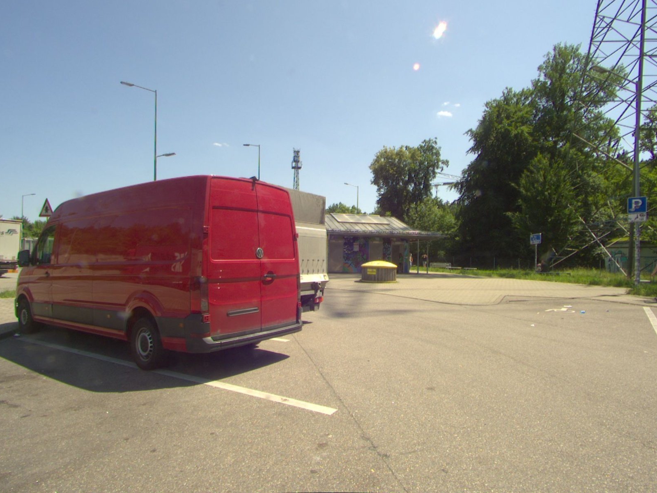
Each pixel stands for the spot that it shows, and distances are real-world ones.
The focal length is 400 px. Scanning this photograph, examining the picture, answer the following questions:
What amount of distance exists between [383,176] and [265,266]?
58.4 metres

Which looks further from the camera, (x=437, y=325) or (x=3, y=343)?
(x=437, y=325)

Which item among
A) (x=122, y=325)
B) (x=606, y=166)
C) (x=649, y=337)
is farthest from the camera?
(x=606, y=166)

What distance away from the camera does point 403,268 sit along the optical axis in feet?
99.8

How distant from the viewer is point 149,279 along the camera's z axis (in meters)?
5.38

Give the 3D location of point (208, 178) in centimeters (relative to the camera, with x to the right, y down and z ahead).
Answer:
(-148, -81, 501)

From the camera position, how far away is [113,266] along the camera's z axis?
594 cm

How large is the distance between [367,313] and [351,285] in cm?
909

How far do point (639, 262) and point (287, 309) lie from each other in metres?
40.2

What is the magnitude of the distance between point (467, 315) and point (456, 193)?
4915 centimetres

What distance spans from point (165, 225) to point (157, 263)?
0.49m

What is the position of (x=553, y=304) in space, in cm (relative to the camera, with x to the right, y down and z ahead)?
(729, 180, 1308)

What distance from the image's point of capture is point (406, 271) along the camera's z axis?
30.5 m

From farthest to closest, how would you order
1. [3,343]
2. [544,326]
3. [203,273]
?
[544,326] → [3,343] → [203,273]

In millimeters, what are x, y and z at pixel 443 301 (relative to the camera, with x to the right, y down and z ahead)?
(3920, 1814, 13740)

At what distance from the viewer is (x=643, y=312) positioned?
434 inches

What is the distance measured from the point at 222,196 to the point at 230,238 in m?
0.52

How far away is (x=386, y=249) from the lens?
99.0 ft

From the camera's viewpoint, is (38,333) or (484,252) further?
(484,252)

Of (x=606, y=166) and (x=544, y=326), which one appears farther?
(x=606, y=166)

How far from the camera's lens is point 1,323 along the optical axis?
27.6ft

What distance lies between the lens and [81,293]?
21.3 ft

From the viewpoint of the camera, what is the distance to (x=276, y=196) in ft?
19.5
